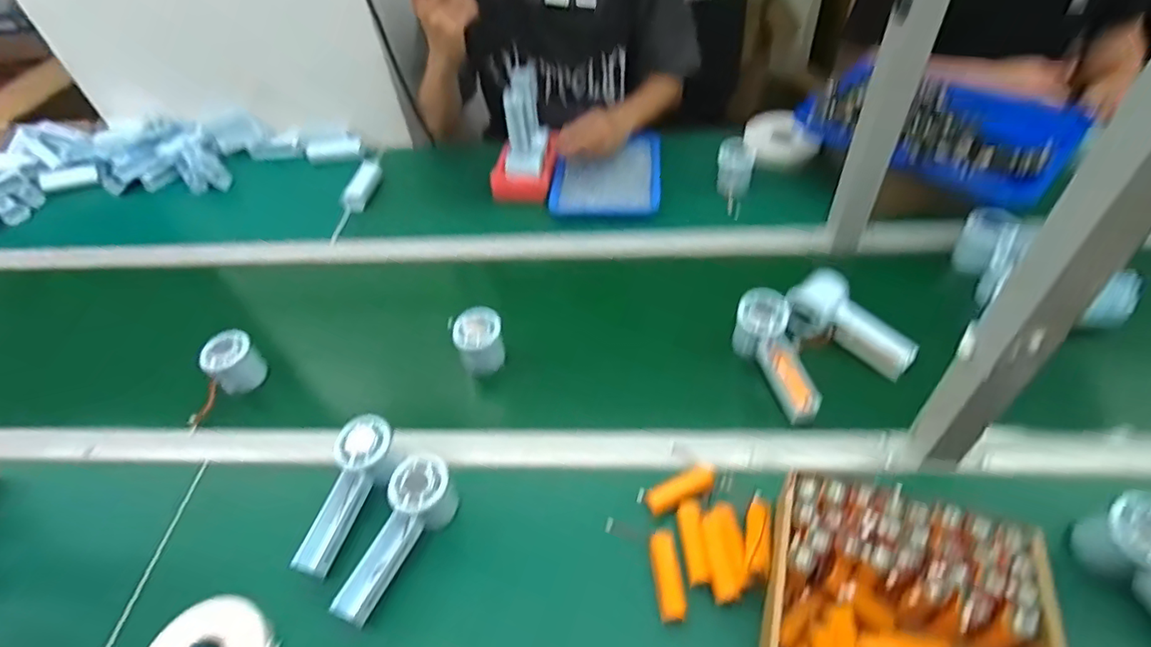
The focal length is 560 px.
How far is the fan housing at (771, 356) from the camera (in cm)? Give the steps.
Edges: (750, 289), (796, 426)
Actual span: about 16.9 cm
Span in the image = sqrt((796 - 750)^2 + (426 - 289)^2) = 145 px
Depth = focal length * actual span / span in the image = 560 * 16.9 / 145 = 65.3 cm
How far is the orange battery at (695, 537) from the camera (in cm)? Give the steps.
Edges: (687, 500), (698, 585)
Actual span: about 8.1 cm
Span in the image = sqrt((698 - 687)^2 + (585 - 500)^2) = 86 px
Depth = focal length * actual span / span in the image = 560 * 8.1 / 86 = 52.7 cm
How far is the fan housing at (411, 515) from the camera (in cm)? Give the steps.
Edges: (437, 455), (356, 626)
Actual span: about 18.2 cm
Span in the image = sqrt((437 - 356)^2 + (626 - 455)^2) = 189 px
Depth = focal length * actual span / span in the image = 560 * 18.2 / 189 = 53.9 cm
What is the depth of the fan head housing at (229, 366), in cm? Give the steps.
Edges: (213, 335), (251, 391)
Actual span: about 8.6 cm
Span in the image = sqrt((251 - 213)^2 + (391 - 335)^2) = 68 px
Depth = focal length * actual span / span in the image = 560 * 8.6 / 68 = 70.8 cm
